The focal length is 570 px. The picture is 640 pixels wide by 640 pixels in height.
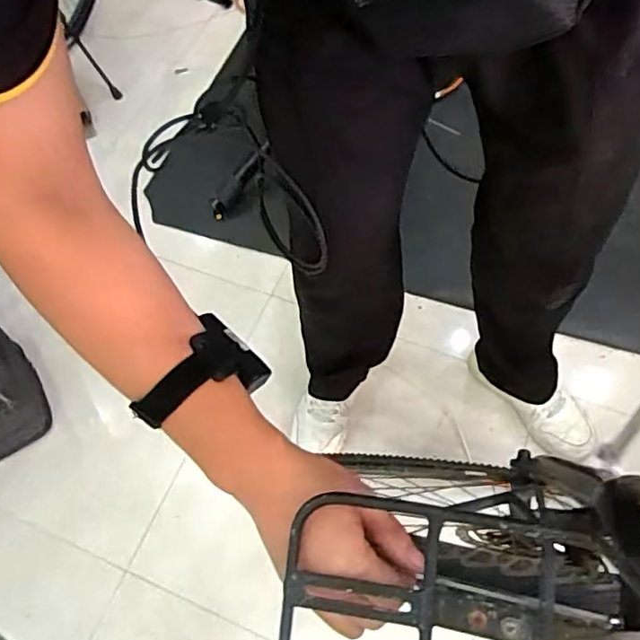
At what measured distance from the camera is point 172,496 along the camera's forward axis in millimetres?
1098

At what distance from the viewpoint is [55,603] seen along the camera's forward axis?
1.07 m

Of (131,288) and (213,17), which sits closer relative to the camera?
(131,288)

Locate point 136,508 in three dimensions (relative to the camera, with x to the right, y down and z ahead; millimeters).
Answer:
(-342, 353, 1100)

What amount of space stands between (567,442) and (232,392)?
816mm

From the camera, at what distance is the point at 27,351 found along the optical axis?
1249mm

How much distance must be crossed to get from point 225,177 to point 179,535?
0.82 m

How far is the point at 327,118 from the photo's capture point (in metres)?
0.52

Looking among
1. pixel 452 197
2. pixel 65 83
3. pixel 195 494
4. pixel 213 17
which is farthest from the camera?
pixel 213 17

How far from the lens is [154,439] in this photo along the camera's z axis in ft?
3.79

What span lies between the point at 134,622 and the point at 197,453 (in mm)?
810

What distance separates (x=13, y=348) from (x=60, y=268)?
0.99m

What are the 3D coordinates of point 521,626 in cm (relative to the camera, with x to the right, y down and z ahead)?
(11.2, 16.9, 31.2)

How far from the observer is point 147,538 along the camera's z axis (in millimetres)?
1064

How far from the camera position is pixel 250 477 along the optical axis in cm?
38.7

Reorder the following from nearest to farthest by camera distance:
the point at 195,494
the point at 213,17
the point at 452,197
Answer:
the point at 195,494
the point at 452,197
the point at 213,17

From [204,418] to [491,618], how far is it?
213 millimetres

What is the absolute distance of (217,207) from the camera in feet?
4.58

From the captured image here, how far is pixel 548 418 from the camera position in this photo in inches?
39.90

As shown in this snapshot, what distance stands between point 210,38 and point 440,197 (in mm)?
1070

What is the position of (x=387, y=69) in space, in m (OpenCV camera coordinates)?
(0.057, -0.210, 0.471)

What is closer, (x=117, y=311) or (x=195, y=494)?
(x=117, y=311)

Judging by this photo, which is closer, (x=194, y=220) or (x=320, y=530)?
(x=320, y=530)
